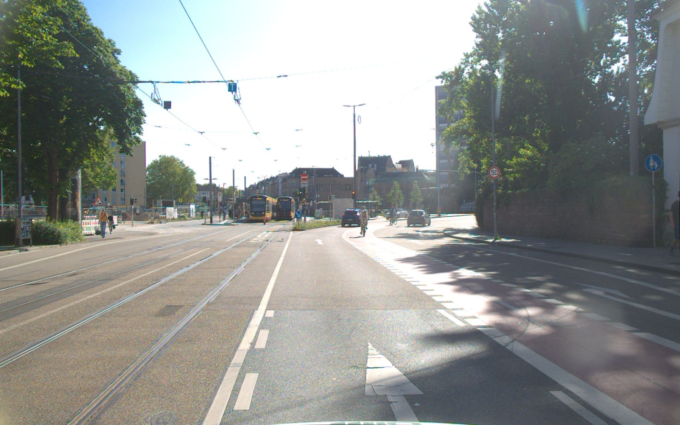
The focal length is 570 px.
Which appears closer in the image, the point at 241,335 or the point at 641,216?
the point at 241,335

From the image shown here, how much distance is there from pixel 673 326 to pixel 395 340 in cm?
394

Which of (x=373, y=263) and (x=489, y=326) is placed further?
(x=373, y=263)

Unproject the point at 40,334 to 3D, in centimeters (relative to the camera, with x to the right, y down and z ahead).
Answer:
(-395, 155, 740)

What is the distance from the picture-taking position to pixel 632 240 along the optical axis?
21499 mm

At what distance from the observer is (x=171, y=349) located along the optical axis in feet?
20.9

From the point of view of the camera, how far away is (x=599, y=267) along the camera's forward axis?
15.9 m

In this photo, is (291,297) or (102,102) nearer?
(291,297)

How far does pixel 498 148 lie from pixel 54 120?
3562cm

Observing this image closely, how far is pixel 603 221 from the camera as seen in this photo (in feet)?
77.3

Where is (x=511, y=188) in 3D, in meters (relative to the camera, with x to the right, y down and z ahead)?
(11.44, -1.32, 39.44)

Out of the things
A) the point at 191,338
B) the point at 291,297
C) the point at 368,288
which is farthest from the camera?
the point at 368,288

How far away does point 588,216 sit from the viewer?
24.8 metres

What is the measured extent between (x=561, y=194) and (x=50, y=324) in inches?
942

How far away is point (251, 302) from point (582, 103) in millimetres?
28351

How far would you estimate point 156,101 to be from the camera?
21.6 meters

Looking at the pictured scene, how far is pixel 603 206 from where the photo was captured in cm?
2346

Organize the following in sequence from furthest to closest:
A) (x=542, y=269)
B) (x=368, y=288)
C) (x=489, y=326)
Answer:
(x=542, y=269) > (x=368, y=288) > (x=489, y=326)

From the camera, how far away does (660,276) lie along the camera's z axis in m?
13.8

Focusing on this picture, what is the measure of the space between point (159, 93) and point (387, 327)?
17.2m

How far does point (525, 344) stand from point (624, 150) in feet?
79.1

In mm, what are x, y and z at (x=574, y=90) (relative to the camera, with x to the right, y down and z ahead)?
(12724, -6298, 31755)

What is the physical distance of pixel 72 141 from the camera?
102ft
